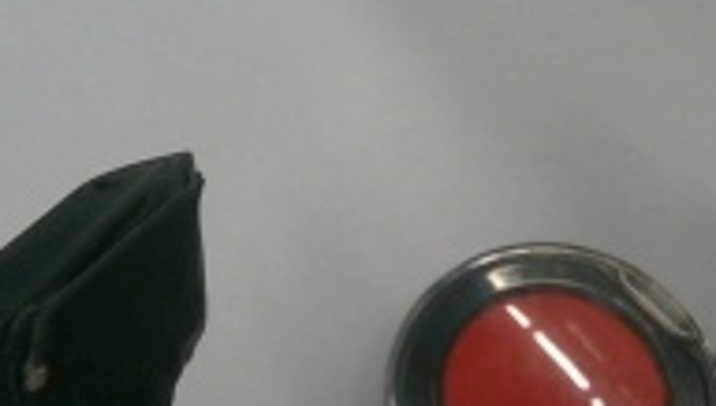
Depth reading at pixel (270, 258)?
7.0 in.

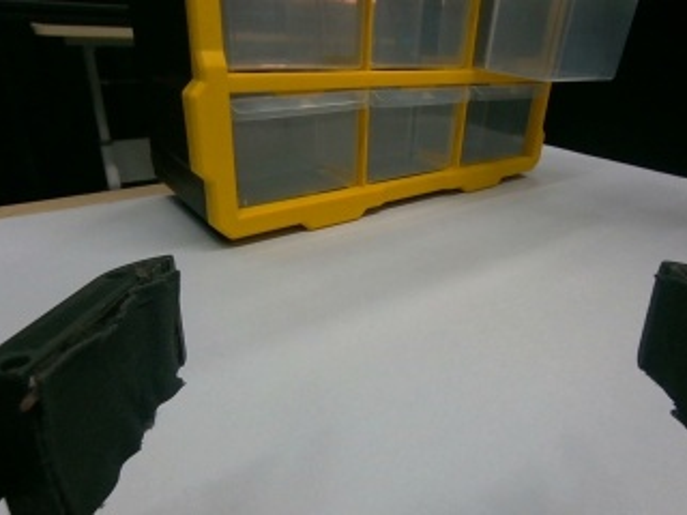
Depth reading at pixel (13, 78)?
43.2 in.

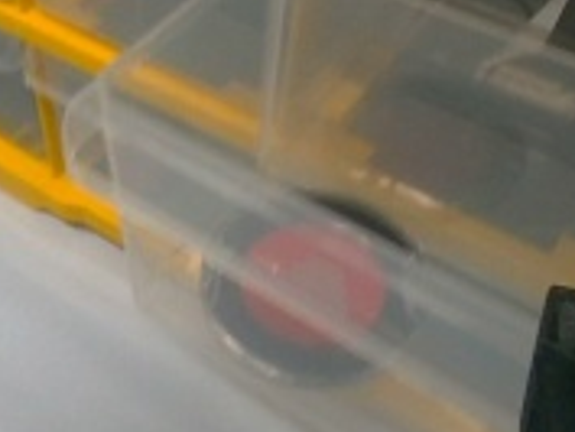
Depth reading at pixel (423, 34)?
6.9 in.

